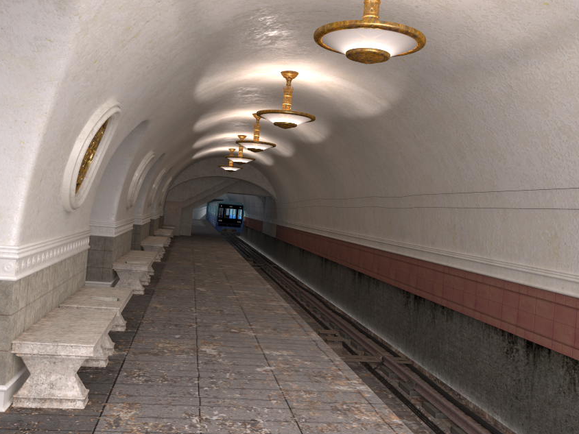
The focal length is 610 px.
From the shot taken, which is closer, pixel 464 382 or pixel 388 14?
pixel 388 14

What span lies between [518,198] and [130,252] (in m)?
8.23

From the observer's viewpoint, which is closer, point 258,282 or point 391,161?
point 391,161

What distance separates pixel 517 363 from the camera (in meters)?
8.11

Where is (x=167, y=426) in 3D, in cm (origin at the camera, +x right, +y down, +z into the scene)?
(-90, 155, 453)

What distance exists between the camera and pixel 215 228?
1845 inches

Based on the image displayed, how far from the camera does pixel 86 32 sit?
13.4 feet

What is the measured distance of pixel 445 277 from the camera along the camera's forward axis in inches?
405

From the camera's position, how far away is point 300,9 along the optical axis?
22.5 ft

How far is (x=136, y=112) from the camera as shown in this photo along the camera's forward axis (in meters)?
7.82

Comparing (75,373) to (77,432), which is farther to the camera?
(75,373)

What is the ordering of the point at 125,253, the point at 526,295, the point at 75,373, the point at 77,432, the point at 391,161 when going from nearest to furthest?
1. the point at 77,432
2. the point at 75,373
3. the point at 526,295
4. the point at 391,161
5. the point at 125,253

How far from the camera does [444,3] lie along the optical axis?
6089mm

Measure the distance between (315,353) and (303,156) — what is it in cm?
1191

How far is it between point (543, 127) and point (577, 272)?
1662 mm

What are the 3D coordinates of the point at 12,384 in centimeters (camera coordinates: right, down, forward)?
(-216, 131, 478)

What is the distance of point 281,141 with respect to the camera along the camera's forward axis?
18729mm

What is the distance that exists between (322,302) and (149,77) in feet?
41.2

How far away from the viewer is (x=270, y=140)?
63.6 ft

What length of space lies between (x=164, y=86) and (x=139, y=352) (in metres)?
3.42

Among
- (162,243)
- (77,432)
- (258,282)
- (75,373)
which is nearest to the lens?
(77,432)

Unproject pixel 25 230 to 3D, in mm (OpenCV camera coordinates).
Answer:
(-2056, 106, 4740)

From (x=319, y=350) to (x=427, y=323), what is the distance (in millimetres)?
4280
